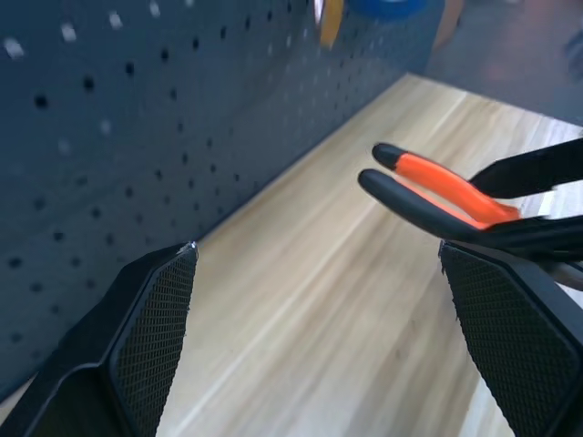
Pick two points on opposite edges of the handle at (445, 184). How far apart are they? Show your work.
Real size ≈ 1.6 cm
Endpoints: (439, 195), (453, 172)
Size in pixels = √((453 - 439)² + (195 - 172)²) = 27 px
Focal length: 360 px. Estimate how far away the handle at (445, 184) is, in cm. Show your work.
Depth = focal length · real size / size in pixels = 360 · 1.6 / 27 = 21.3 cm
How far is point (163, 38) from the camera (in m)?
0.192
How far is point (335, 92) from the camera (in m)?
0.390
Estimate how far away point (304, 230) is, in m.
0.322
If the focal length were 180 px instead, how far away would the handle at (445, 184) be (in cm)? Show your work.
Depth = focal length · real size / size in pixels = 180 · 1.6 / 27 = 10.7 cm
